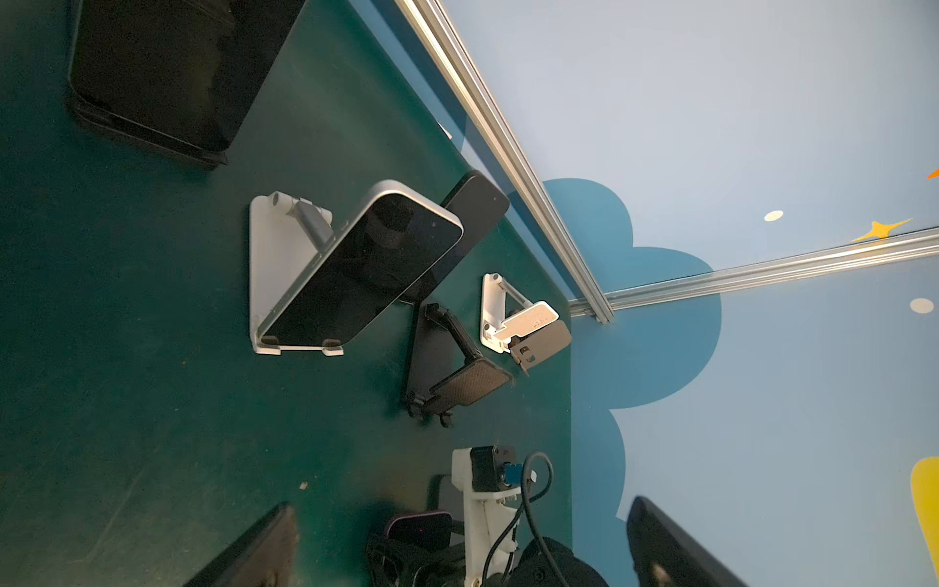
Please report the left/right offset of the dark phone stand at (438, 390) from the gripper.
(A) left: 0.8 in (B) right: 0.8 in

A

